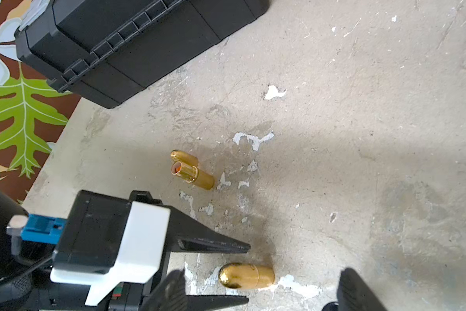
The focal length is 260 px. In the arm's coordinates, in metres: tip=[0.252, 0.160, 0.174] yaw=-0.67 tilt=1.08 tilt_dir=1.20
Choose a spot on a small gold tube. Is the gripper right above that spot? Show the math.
Small gold tube: at (238, 275)
Where the gripper would land: (356, 296)
Error right in the picture ~ -0.077 m
Error up in the picture ~ 0.012 m
Picture right, in the arm's axes = (cos(yaw), sin(yaw)) = (cos(-0.67), sin(-0.67)) = (0.784, -0.621)
Picture up, in the arm's axes = (-sin(yaw), cos(yaw)) = (0.621, 0.784)
Move = error right * picture right + error up * picture up = -0.077 * (0.784, -0.621) + 0.012 * (0.621, 0.784) = (-0.053, 0.057) m
New position = tip + move = (0.252, 0.160) + (-0.053, 0.057) = (0.199, 0.217) m
Distance to move = sqrt((-0.053)**2 + 0.057**2) = 0.078 m
Lined up (within 0.02 m)? 0.078 >= 0.02, so no
